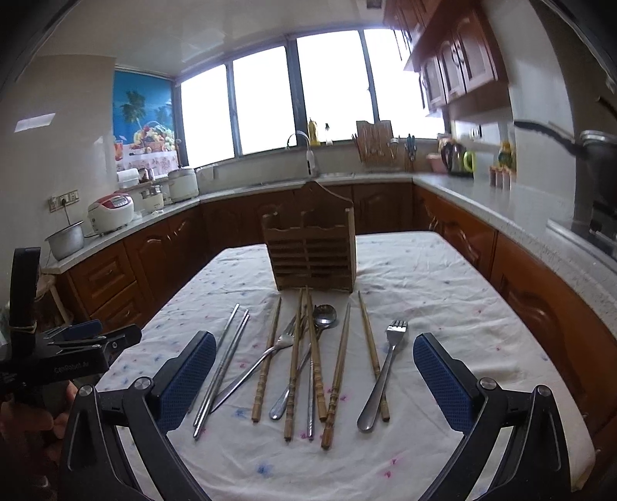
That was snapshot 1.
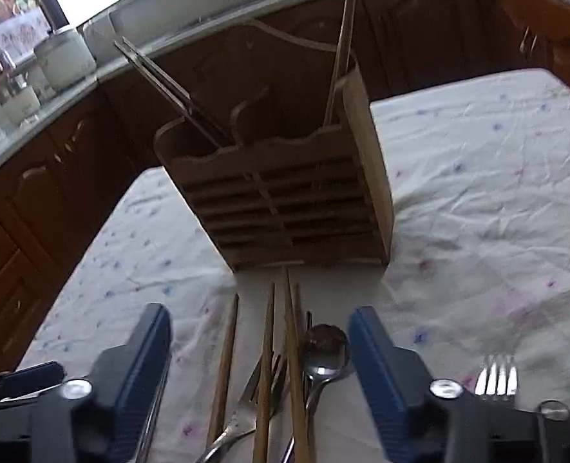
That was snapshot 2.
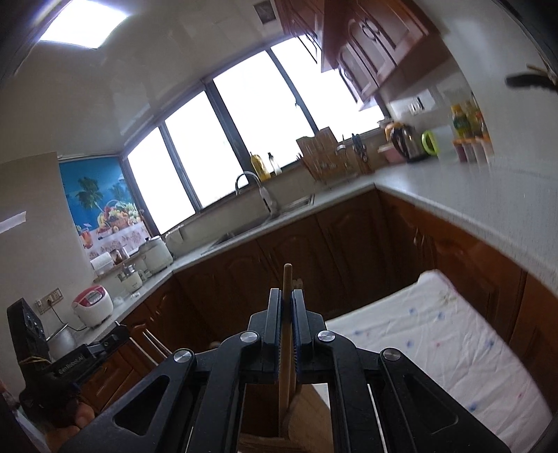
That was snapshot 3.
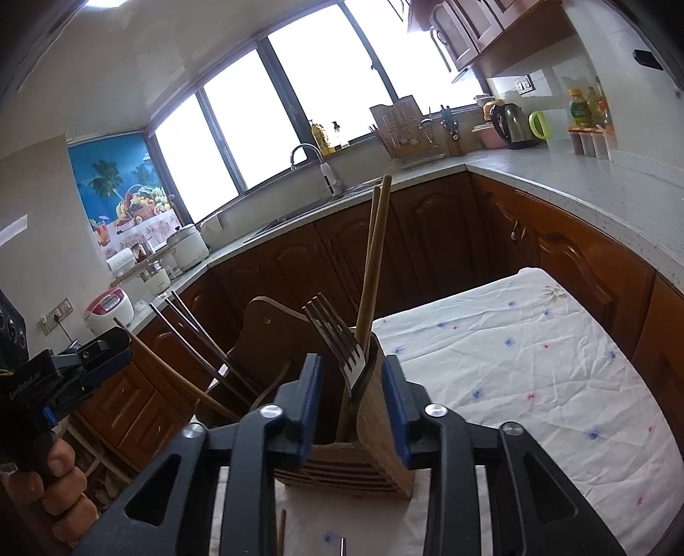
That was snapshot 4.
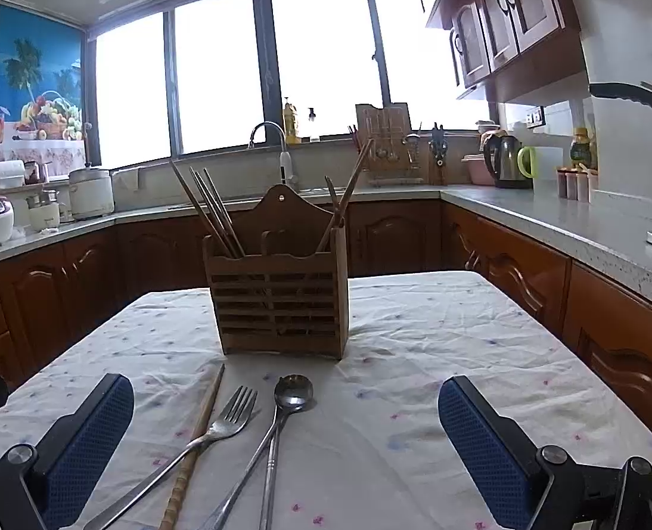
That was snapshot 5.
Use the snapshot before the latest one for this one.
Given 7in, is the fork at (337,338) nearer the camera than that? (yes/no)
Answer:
Yes.
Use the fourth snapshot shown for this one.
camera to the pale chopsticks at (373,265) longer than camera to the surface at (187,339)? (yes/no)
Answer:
No.
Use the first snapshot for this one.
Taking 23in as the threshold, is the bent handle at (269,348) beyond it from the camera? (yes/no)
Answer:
No.
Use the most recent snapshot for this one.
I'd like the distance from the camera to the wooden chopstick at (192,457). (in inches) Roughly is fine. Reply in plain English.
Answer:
The distance between the camera and the wooden chopstick at (192,457) comes out to 9in.
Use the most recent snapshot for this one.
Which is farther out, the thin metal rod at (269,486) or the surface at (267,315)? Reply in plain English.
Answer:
Comparing how far the thin metal rod at (269,486) and the surface at (267,315) are from the camera, the farther is the surface at (267,315).
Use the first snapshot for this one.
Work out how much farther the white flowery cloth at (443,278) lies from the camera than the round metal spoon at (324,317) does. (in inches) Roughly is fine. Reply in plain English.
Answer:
The white flowery cloth at (443,278) sits deeper in the scene than the round metal spoon at (324,317), by 3in.
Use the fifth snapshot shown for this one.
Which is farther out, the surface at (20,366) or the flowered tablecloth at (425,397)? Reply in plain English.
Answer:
Between the surface at (20,366) and the flowered tablecloth at (425,397), the object deeper in the scene is the surface at (20,366).
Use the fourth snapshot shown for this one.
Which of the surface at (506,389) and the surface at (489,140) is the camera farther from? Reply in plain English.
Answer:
Of the surface at (506,389) and the surface at (489,140), the one farther from the camera is the surface at (489,140).
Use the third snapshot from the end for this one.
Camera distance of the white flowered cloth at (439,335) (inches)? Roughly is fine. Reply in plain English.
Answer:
Judging by eye, the white flowered cloth at (439,335) is 9in from the camera.
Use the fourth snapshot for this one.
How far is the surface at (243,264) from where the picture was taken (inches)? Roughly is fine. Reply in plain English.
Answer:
The z-distance from the camera to the surface at (243,264) is 52in.
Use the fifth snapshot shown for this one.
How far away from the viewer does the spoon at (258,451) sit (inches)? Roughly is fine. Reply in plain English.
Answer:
Relative to the camera, the spoon at (258,451) sits at a depth of 10in.
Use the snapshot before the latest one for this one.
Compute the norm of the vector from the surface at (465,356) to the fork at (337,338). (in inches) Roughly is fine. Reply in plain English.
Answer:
The surface at (465,356) and the fork at (337,338) are 8in apart.
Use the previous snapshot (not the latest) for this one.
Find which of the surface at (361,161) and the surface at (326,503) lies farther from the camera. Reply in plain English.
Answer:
Checking the surface at (361,161) against the surface at (326,503), the farther from the camera turns out to be the surface at (361,161).
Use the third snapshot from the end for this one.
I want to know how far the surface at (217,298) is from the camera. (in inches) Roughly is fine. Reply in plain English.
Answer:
From the lens, the surface at (217,298) is about 55in away.
